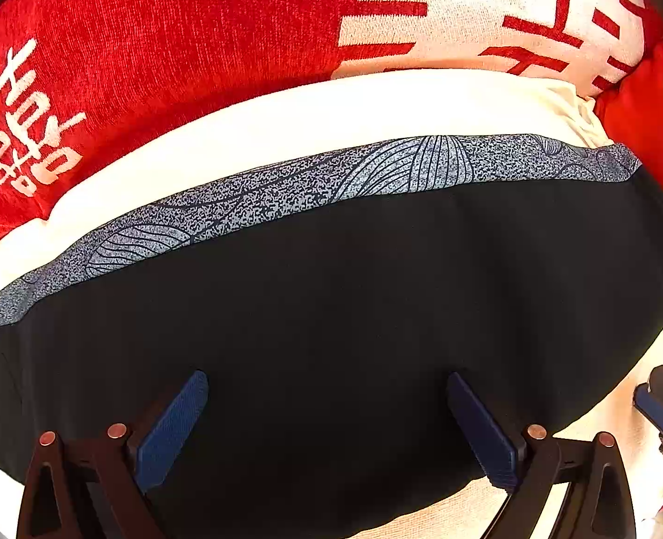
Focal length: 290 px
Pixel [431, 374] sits 11 centimetres from the camera.
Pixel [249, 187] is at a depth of 14 centimetres.
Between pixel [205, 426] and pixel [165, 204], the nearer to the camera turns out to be pixel [205, 426].
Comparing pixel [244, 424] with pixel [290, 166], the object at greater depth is pixel [290, 166].
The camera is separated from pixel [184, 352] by 12 centimetres.
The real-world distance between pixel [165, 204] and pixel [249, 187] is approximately 5 centimetres.
